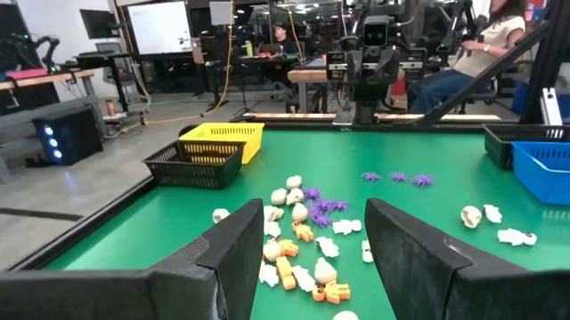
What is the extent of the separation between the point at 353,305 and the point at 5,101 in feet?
10.648

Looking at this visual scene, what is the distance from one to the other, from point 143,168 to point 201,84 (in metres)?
2.673

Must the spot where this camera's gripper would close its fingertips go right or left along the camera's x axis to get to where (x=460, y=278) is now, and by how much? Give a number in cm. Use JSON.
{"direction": "right", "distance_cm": 2.3}

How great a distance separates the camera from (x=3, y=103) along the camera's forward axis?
7.708 feet

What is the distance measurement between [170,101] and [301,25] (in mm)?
2405

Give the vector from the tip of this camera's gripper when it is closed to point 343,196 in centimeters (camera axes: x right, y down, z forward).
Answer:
(7.3, 3.3, 32.3)

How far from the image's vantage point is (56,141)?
98.45 inches

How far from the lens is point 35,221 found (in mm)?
1797

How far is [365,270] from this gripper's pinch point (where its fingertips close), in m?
0.219

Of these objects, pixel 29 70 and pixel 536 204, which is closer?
pixel 536 204

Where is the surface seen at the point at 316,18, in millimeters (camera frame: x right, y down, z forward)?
(408, -2056, 4090)

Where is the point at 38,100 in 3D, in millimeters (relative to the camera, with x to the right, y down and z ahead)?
(-2282, -563, 2611)

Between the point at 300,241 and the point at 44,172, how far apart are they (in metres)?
3.056

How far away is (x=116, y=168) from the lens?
2.506 meters

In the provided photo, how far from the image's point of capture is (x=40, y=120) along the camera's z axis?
8.077 feet

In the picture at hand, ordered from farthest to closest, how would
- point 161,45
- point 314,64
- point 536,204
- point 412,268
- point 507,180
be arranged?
point 161,45 → point 314,64 → point 507,180 → point 536,204 → point 412,268

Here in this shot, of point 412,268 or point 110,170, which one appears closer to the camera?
point 412,268

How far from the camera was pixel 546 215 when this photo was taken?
364mm

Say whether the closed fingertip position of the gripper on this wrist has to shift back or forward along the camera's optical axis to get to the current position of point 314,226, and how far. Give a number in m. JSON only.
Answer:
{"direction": "forward", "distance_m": 0.261}

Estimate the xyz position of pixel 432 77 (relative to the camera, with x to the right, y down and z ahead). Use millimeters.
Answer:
(1078, -632, 2139)

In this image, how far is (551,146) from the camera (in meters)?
0.448

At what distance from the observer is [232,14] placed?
3.476 metres

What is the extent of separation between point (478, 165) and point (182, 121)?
370.3cm

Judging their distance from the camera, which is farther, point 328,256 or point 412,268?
point 328,256

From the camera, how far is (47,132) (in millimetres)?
2490

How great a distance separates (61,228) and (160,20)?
2.880 m

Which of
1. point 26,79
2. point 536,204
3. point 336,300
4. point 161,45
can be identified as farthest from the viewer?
point 161,45
